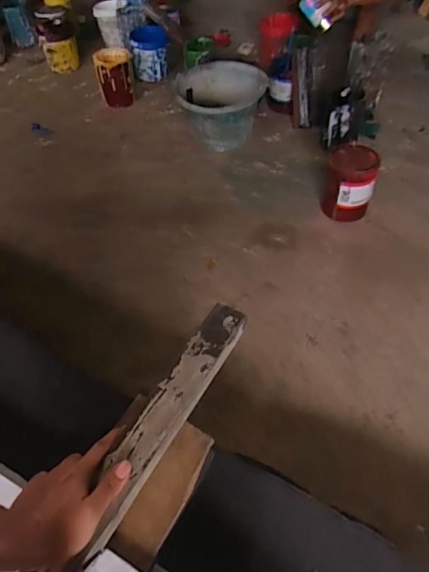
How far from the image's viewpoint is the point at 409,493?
2.146 feet

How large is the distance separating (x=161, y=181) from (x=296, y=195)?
1.149ft

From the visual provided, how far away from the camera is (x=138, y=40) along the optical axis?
1314 mm

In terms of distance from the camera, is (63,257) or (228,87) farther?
(228,87)

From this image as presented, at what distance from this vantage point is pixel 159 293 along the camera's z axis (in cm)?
92.2

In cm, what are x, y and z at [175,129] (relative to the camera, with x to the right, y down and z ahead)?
(-11.1, -44.8, 124.8)

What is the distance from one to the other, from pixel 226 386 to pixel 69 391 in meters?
0.281

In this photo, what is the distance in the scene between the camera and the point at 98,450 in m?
0.509

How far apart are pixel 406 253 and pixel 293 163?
15.24 inches

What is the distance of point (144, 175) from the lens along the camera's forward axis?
116.7 centimetres

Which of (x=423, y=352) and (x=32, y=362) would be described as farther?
(x=423, y=352)

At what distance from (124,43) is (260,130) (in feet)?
1.838

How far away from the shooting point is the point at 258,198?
1080 millimetres

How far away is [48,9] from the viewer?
4.770 ft

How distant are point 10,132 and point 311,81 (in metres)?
0.857

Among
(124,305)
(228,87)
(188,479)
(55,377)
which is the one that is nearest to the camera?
(188,479)

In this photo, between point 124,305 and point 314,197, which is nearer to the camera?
point 124,305

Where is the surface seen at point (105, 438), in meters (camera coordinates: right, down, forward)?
(-0.131, 0.183, 0.522)

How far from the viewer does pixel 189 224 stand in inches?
40.63

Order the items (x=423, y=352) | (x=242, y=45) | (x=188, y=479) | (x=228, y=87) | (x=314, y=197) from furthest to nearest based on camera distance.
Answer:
(x=242, y=45) > (x=228, y=87) > (x=314, y=197) > (x=423, y=352) > (x=188, y=479)

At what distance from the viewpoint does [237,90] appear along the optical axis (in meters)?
1.194

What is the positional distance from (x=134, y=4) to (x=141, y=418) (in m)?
1.481

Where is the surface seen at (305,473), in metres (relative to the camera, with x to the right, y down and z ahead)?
(0.146, 0.301, 0.699)
